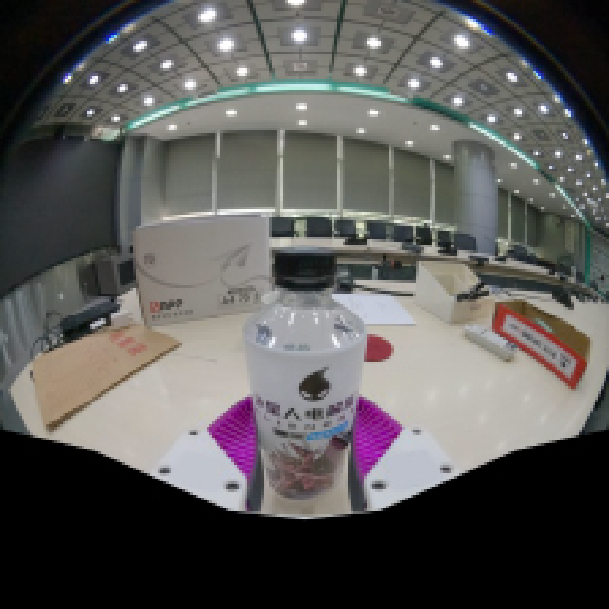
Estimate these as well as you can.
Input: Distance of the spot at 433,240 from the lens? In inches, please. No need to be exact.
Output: Approximately 225 in
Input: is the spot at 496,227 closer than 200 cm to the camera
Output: No
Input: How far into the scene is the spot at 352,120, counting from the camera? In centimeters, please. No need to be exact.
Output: Approximately 352 cm
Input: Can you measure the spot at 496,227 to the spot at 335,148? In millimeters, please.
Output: Approximately 3936 mm
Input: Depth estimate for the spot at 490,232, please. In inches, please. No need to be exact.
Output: Approximately 135 in
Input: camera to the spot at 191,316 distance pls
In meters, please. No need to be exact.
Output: Approximately 0.49 m
